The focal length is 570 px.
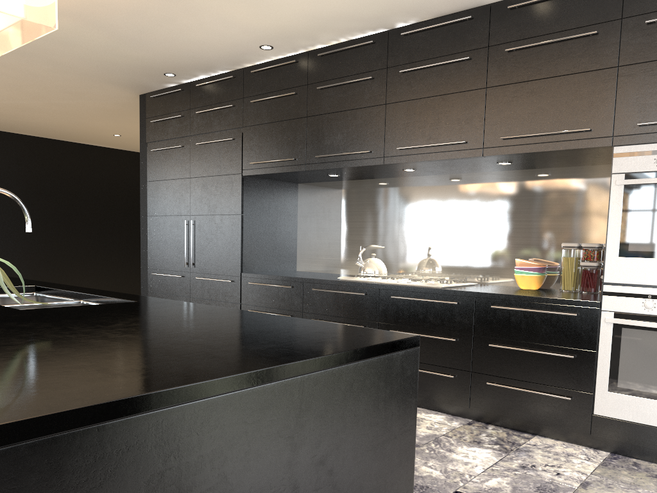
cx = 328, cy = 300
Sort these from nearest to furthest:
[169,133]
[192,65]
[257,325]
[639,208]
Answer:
1. [257,325]
2. [639,208]
3. [192,65]
4. [169,133]

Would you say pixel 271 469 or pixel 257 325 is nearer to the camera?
pixel 271 469

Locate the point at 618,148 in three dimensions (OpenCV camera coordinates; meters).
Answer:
(1.50, -0.79, 2.93)

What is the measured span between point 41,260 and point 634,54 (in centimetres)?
810

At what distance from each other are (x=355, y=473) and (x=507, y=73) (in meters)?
2.76

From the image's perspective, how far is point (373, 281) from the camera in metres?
4.09

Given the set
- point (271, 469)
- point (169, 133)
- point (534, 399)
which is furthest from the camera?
point (169, 133)

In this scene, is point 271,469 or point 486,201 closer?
point 271,469

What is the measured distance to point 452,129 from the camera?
3519mm

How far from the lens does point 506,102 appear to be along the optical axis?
329 cm

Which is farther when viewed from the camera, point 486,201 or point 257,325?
point 486,201

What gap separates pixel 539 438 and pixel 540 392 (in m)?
0.27

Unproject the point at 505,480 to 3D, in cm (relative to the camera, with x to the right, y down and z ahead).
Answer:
(83, 84, 266)

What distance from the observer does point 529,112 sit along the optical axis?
126 inches

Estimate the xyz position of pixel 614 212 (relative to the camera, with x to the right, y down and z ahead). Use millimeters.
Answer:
(1494, -460, 2961)

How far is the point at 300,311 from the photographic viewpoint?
445 centimetres

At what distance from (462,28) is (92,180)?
23.4ft

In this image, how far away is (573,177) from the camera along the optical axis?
3.73m

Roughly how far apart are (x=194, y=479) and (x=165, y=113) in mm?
5058

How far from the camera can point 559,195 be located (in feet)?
12.5

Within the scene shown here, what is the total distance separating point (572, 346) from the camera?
314cm

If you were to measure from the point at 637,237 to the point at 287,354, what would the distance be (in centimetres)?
240

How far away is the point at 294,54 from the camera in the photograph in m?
4.33
